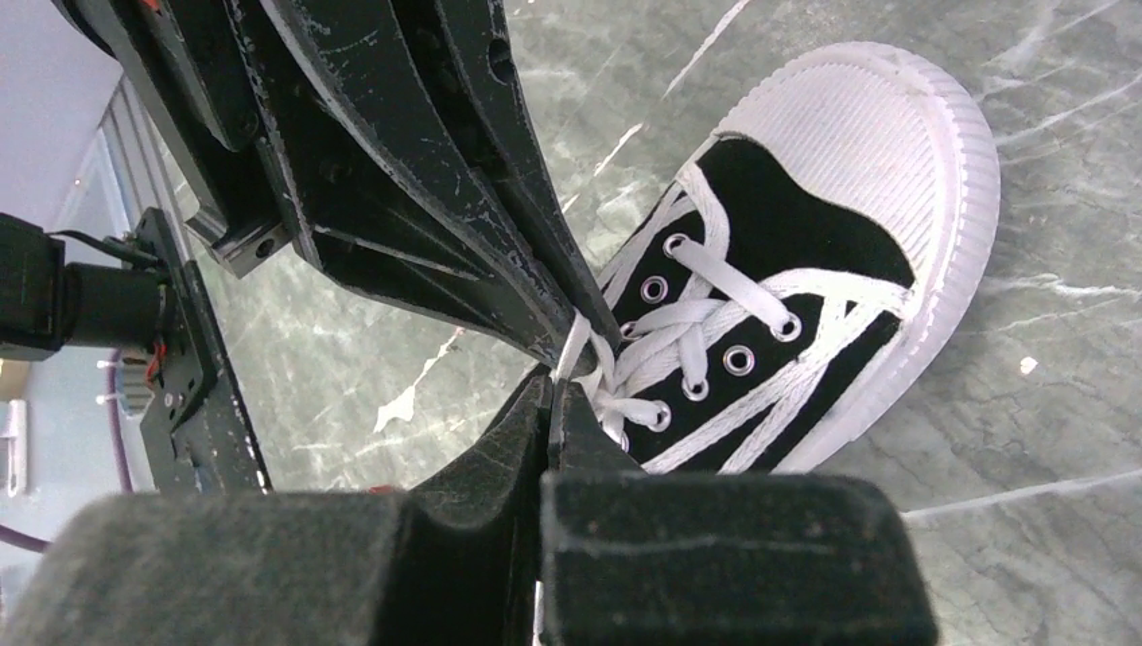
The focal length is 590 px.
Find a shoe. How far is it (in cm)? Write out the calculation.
Location: (791, 279)
Endpoints: (680, 173), (918, 375)
Size in the image = √((918 − 680)² + (375 − 173)²) = 312 px
Actual size ≈ 9.1 cm
Distance from the camera = focal length × actual size ÷ size in the image = 590 × 9.1 ÷ 312 = 17.2 cm
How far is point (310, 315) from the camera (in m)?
0.367
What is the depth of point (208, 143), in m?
0.125
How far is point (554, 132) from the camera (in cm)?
27.4
